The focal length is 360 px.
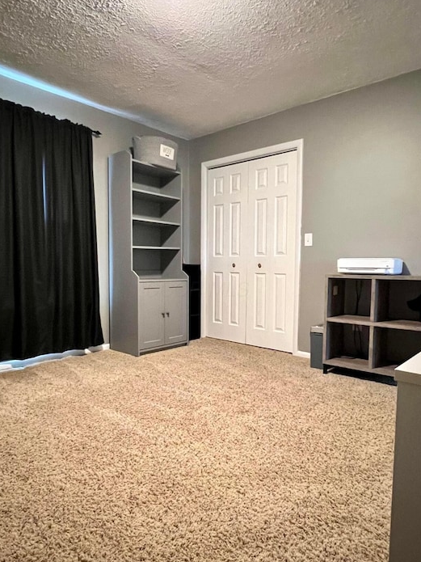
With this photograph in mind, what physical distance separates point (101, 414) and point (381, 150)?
2.97 m

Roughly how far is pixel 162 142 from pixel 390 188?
217cm

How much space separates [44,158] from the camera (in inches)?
121

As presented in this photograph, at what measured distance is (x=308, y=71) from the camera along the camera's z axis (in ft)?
9.47

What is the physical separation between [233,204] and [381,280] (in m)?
1.87

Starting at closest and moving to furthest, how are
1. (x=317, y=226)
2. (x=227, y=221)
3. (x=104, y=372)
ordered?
(x=104, y=372) < (x=317, y=226) < (x=227, y=221)

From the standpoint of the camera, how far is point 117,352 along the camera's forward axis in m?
3.57

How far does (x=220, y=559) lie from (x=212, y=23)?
273 cm

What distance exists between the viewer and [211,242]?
4343 millimetres

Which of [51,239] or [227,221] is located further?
[227,221]

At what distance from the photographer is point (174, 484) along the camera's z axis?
4.62ft

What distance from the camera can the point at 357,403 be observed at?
232cm

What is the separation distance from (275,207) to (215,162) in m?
0.99

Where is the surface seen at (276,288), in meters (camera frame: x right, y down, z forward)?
(0.69, 0.08, 3.76)

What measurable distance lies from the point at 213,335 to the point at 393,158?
258 cm

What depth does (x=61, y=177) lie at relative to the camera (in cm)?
320

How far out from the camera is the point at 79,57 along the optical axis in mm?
2615

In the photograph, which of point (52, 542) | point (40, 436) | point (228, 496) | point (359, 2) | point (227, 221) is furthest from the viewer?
point (227, 221)

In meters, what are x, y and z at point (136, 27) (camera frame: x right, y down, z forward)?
(-0.47, -1.59, 2.29)

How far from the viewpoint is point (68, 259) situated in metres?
3.25

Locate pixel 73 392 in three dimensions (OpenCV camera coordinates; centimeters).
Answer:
(-94, 76, 240)

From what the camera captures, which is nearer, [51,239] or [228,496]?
[228,496]

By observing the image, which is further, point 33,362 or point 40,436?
point 33,362
